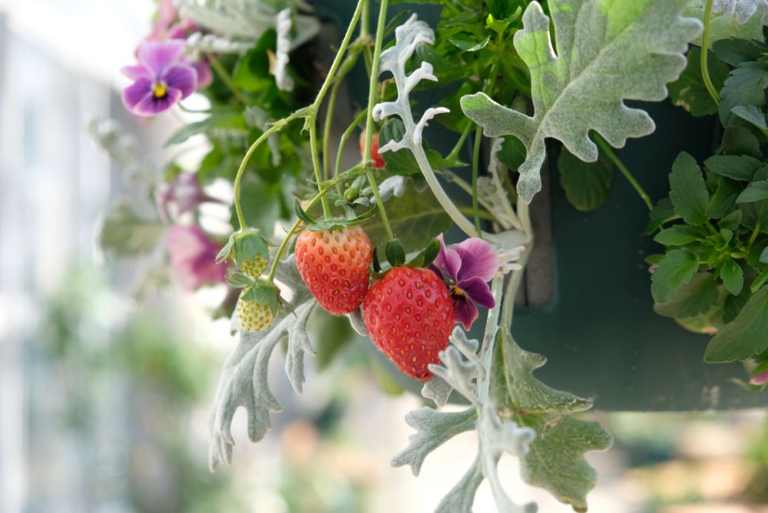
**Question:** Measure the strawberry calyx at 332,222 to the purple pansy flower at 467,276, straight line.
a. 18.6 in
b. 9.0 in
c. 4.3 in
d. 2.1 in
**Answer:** d. 2.1 in

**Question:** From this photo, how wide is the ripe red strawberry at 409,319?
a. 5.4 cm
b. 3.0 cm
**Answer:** b. 3.0 cm

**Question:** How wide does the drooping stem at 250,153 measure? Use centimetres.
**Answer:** 0.2 cm

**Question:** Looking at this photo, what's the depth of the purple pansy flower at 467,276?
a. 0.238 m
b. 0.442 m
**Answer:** b. 0.442 m

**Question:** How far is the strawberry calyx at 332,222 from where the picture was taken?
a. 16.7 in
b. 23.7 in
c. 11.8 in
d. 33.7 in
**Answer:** a. 16.7 in

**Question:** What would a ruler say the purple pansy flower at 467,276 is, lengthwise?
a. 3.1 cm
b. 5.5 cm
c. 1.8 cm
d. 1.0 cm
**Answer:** a. 3.1 cm

